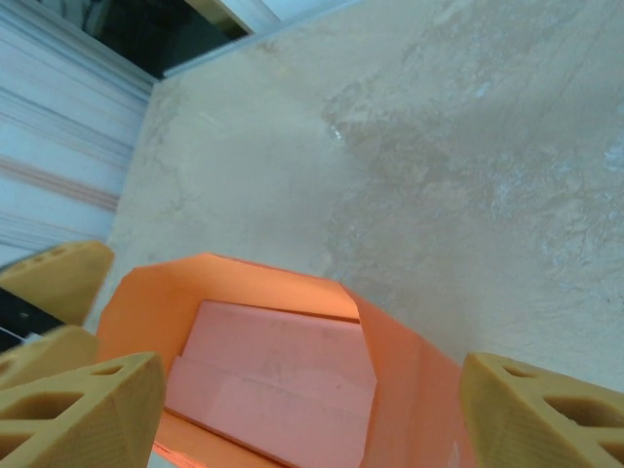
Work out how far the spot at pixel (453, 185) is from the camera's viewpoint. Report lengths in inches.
12.9 inches.
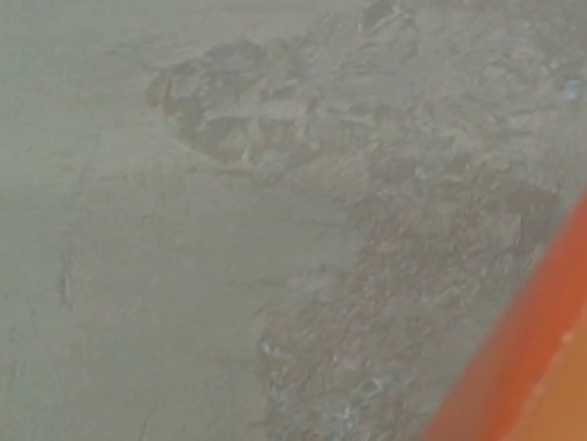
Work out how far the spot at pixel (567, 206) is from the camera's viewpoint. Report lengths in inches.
13.0 inches.
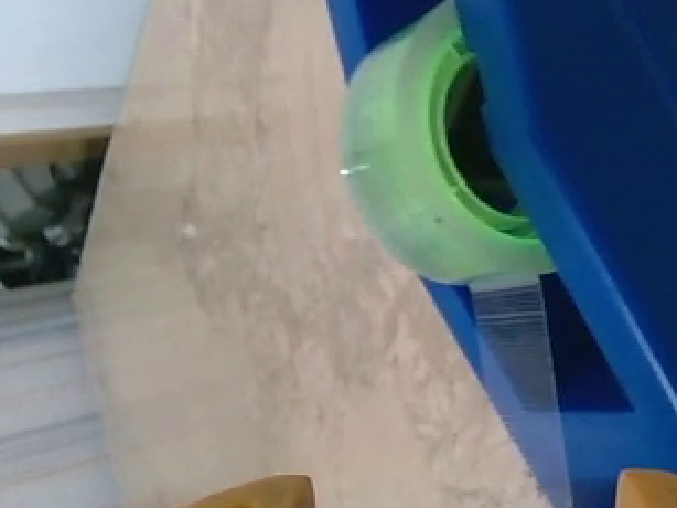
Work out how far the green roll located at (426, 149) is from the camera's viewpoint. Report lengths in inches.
4.8 inches.
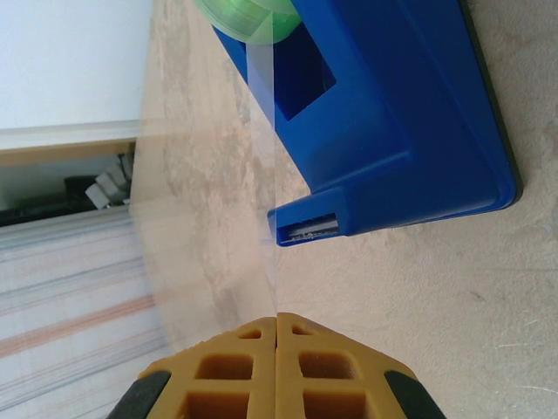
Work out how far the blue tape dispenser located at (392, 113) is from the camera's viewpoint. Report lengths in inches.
3.7 inches.
